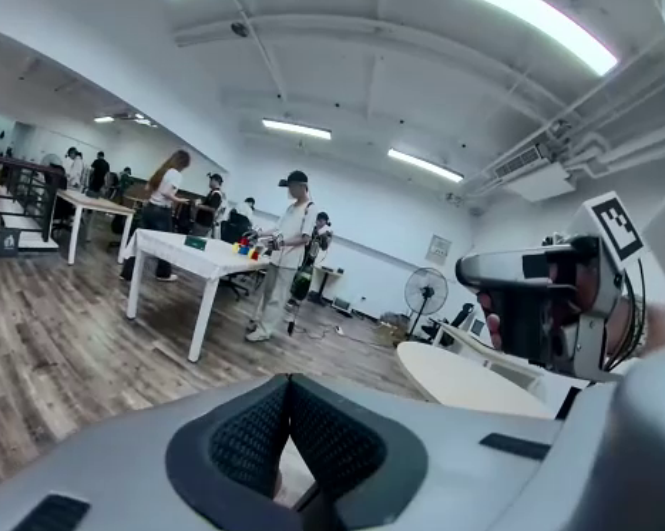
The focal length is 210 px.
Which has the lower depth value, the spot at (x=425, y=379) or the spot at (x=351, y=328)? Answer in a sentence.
The spot at (x=425, y=379) is closest.

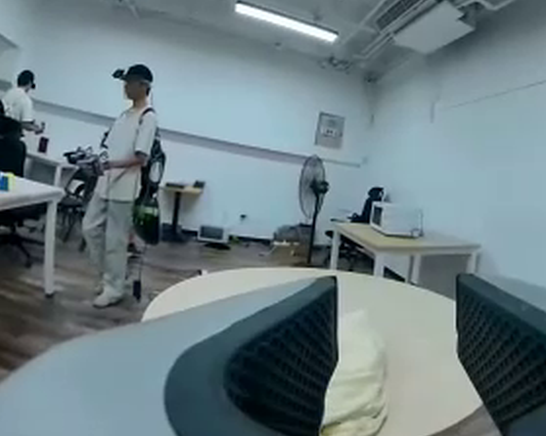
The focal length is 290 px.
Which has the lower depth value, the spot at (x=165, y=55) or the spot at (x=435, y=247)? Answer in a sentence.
The spot at (x=435, y=247) is closest.

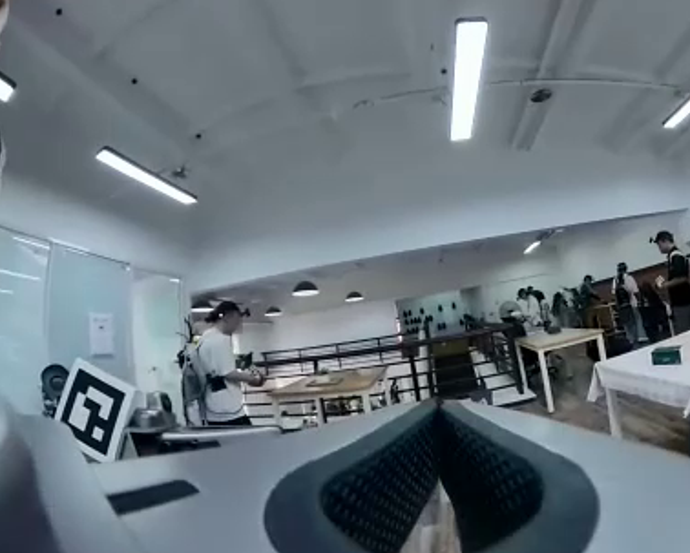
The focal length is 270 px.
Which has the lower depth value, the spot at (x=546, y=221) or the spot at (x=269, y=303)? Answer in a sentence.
The spot at (x=546, y=221) is closest.

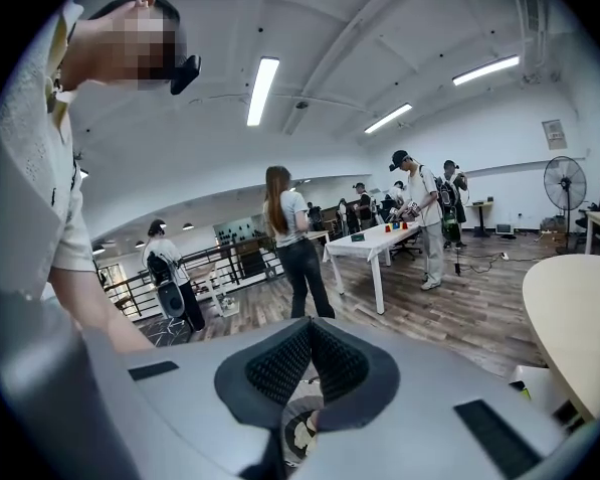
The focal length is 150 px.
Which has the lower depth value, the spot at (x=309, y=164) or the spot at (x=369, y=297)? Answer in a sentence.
The spot at (x=369, y=297) is closest.

